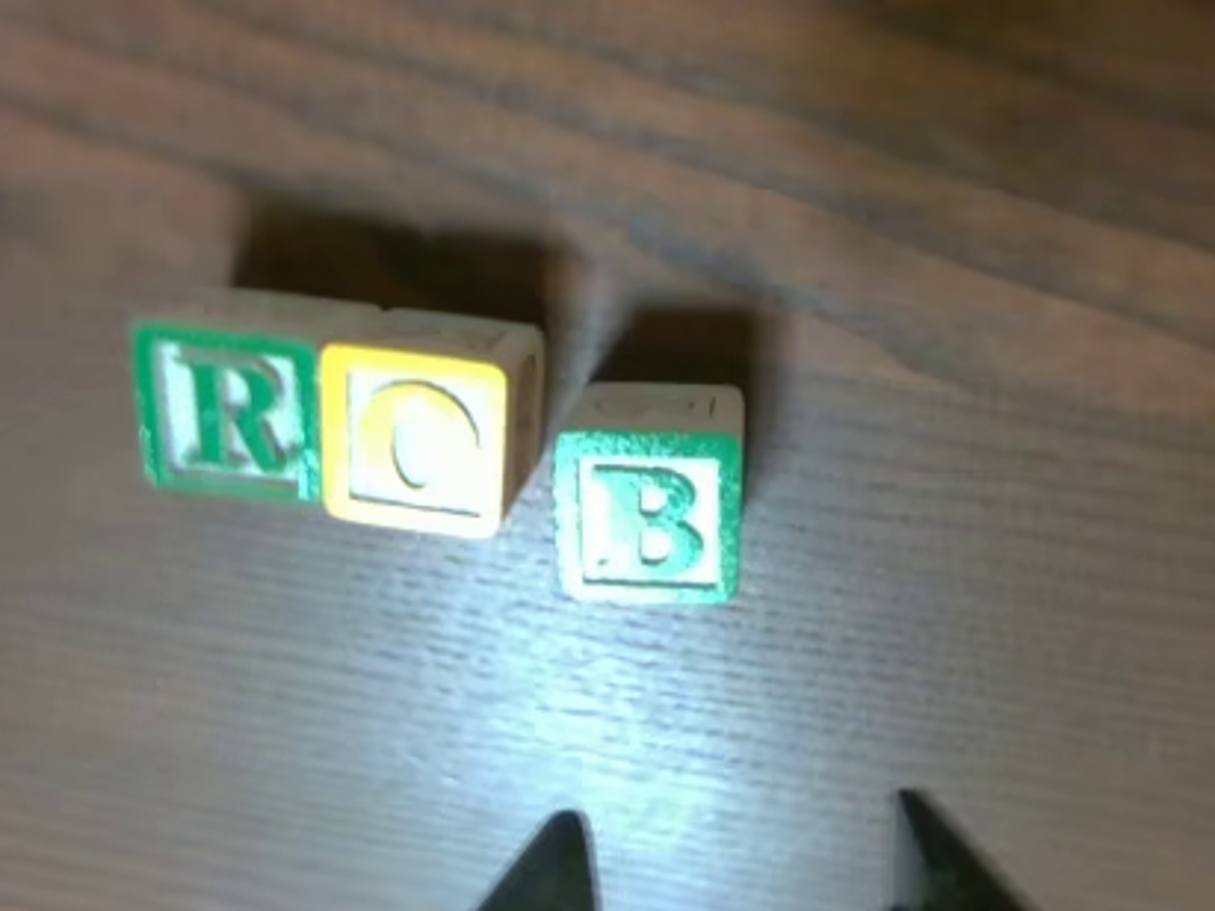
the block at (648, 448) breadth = 3.0 centimetres.
